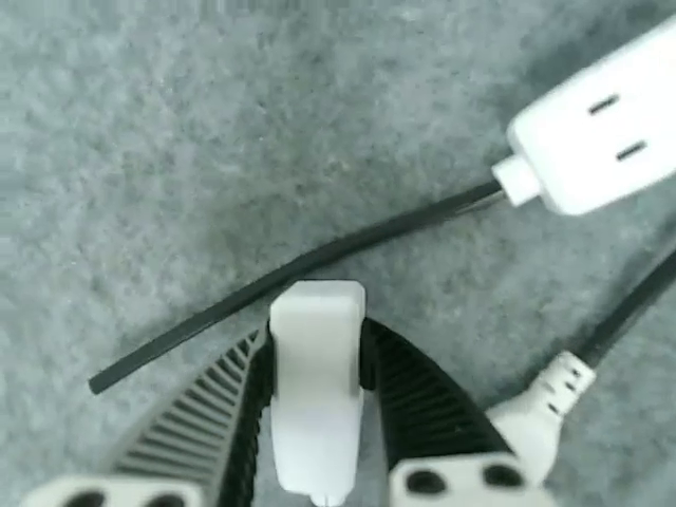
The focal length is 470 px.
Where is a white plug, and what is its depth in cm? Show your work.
Position in the image: (593, 143)
Edge pixels: (573, 76), (640, 189)
Span in the image = sqrt((640 - 573)^2 + (189 - 76)^2) = 131 px
True span: about 3.1 cm
Distance = focal length * true span / span in the image = 470 * 3.1 / 131 = 11.1 cm
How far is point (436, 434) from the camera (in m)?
0.086
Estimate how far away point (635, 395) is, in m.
0.129
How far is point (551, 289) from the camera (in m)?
0.131
